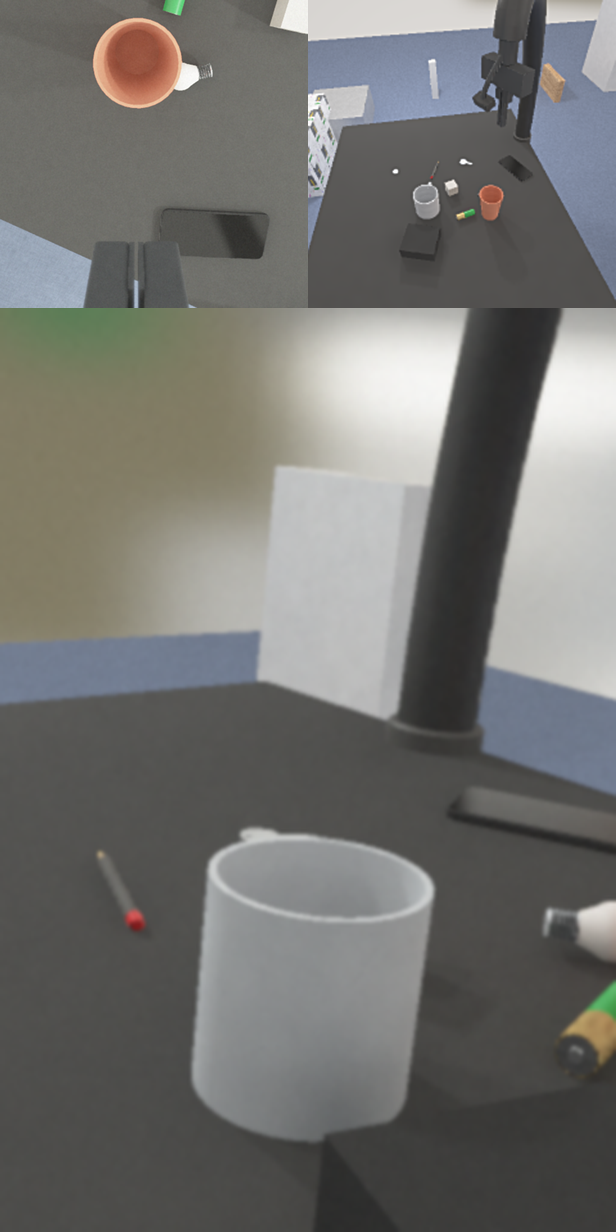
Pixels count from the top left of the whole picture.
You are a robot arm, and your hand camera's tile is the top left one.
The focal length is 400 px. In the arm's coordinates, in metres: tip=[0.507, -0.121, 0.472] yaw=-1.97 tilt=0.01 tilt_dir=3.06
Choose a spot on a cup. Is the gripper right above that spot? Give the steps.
Cup: at (137, 63)
Going straight down, the gripper lands at: (135, 63)
Error right in the picture ≈ 0.002 m
Error up in the picture ≈ 0.001 m
Picture right, in the arm's axes = (cos(yaw), sin(yaw)) = (cos(-1.97), sin(-1.97)) = (-0.389, -0.921)
Picture up, in the arm's axes = (-sin(yaw), cos(yaw)) = (0.921, -0.389)
Move = error right × picture right + error up × picture up = 0.002 × (-0.389, -0.921) + 0.001 × (0.921, -0.389) = (0.000, -0.002) m
New position = tip + move = (0.507, -0.121) + (0.000, -0.002) = (0.507, -0.123) m
Length of the move = √(0.000² + (-0.002)²) = 0.002 m
Lined up (within 0.02 m)? 0.002 < 0.02, so yes
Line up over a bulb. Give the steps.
Bulb: at (192, 75)
Going straight down, the gripper lands at: (135, 63)
Error right in the picture ≈ 0.066 m
Error up in the picture ≈ -0.010 m
Picture right, in the arm's axes = (cos(yaw), sin(yaw)) = (cos(-1.97), sin(-1.97)) = (-0.389, -0.921)
Picture up, in the arm's axes = (-sin(yaw), cos(yaw)) = (0.921, -0.389)
Move = error right × picture right + error up × picture up = 0.066 × (-0.389, -0.921) + (-0.010) × (0.921, -0.389) = (-0.035, -0.057) m
New position = tip + move = (0.507, -0.121) + (-0.035, -0.057) = (0.472, -0.178) m
Length of the move = √((-0.035)² + (-0.057)²) = 0.067 m
Already lined up (within 0.02 m)? 0.067 ≥ 0.02, so no
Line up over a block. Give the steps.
Block: at (297, 15)
Going straight down, the gripper lands at: (135, 63)
Error right in the picture ≈ 0.177 m
Error up in the picture ≈ 0.057 m
Picture right, in the arm's axes = (cos(yaw), sin(yaw)) = (cos(-1.97), sin(-1.97)) = (-0.389, -0.921)
Picture up, in the arm's axes = (-sin(yaw), cos(yaw)) = (0.921, -0.389)
Move = error right × picture right + error up × picture up = 0.177 × (-0.389, -0.921) + 0.057 × (0.921, -0.389) = (-0.016, -0.185) m
New position = tip + move = (0.507, -0.121) + (-0.016, -0.185) = (0.491, -0.306) m
Length of the move = √((-0.016)² + (-0.185)²) = 0.186 m
Already lined up (within 0.02 m)? 0.186 ≥ 0.02, so no
